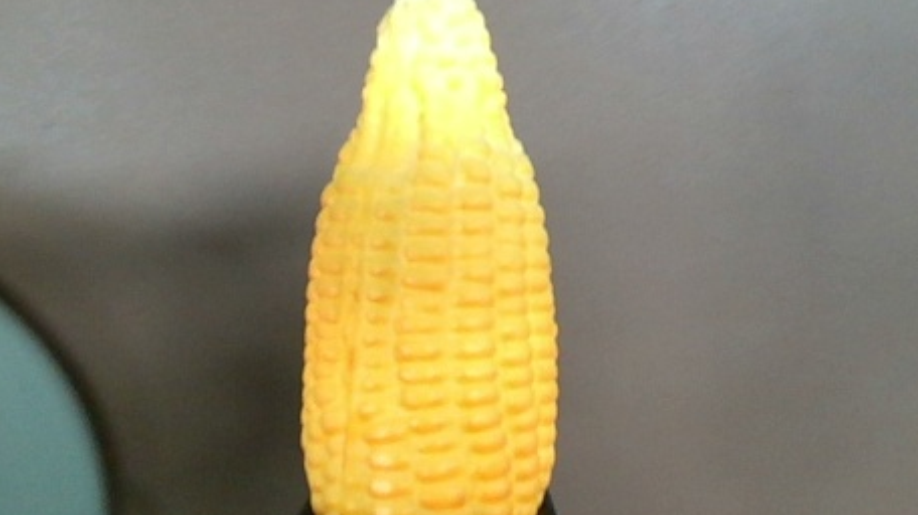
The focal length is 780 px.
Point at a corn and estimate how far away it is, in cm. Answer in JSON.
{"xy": [429, 375], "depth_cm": 12.1}
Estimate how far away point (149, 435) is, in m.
0.351
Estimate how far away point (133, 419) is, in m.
0.350
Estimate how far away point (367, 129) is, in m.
0.133
